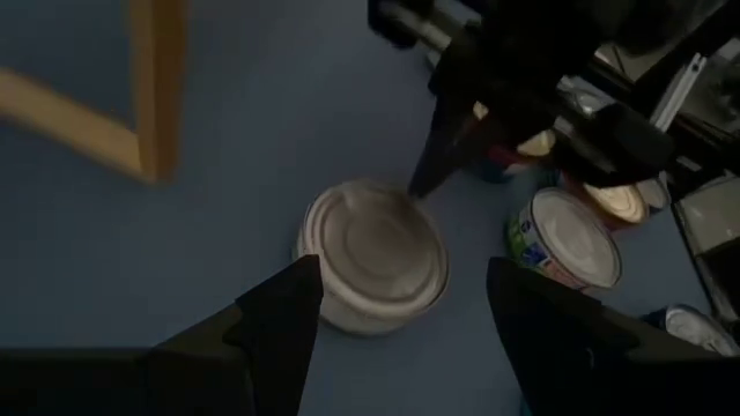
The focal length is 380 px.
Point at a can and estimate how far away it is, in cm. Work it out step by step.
Position in the image: (561, 243)
Edge pixels: (524, 207), (605, 288)
Apparent size = √((605 − 524)² + (288 − 207)²) = 115 px
Physical size ≈ 7.7 cm
Distance = focal length × physical size ÷ apparent size = 380 × 7.7 ÷ 115 = 25.4 cm
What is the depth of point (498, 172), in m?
0.318
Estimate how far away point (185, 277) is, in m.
0.187
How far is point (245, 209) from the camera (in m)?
0.222
